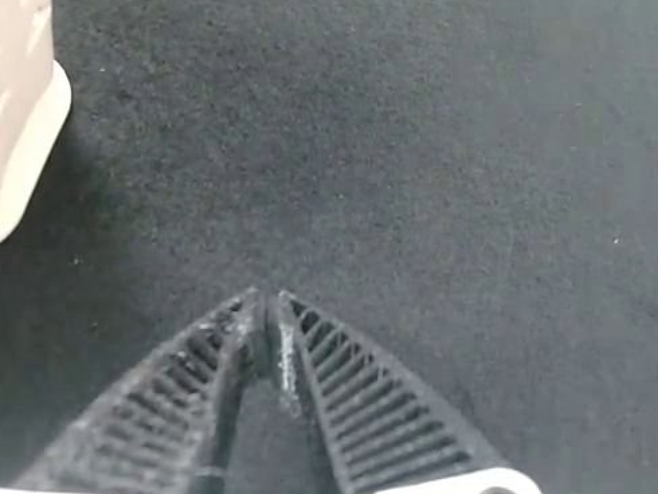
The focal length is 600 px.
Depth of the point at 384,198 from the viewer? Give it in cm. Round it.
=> 21 centimetres
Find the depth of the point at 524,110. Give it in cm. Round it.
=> 25 centimetres
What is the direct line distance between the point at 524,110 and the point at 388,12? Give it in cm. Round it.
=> 7 centimetres
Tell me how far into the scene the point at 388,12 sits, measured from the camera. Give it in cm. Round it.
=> 25 centimetres
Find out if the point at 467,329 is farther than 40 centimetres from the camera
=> no
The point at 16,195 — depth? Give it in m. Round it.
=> 0.18 metres
